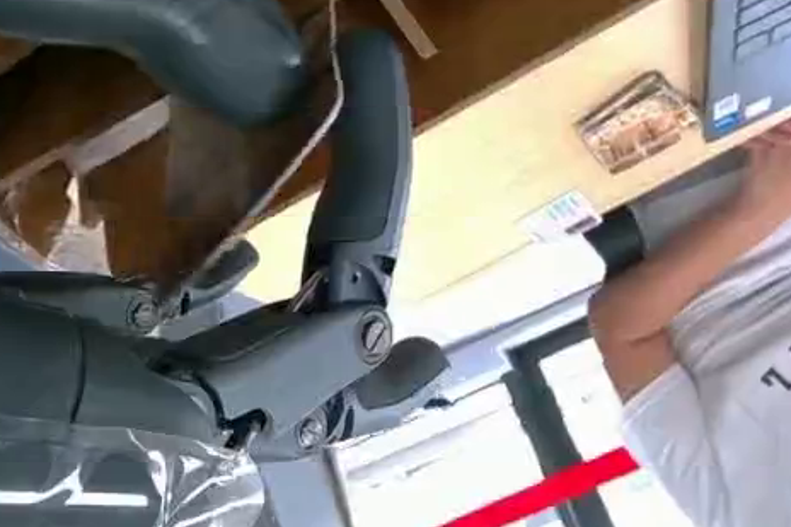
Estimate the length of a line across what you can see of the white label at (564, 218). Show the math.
Physical size ≈ 5.4 cm
Edges: (532, 238), (590, 203)
Apparent size = √((590 − 532)² + (238 − 203)²) = 68 px
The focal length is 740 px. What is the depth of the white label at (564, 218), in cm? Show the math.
Depth = focal length × physical size ÷ apparent size = 740 × 5.4 ÷ 68 = 58.8 cm
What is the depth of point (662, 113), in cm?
47.3
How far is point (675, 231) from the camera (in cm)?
87.2
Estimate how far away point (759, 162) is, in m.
0.785
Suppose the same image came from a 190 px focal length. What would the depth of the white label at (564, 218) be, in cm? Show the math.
Depth = focal length × physical size ÷ apparent size = 190 × 5.4 ÷ 68 = 15.1 cm
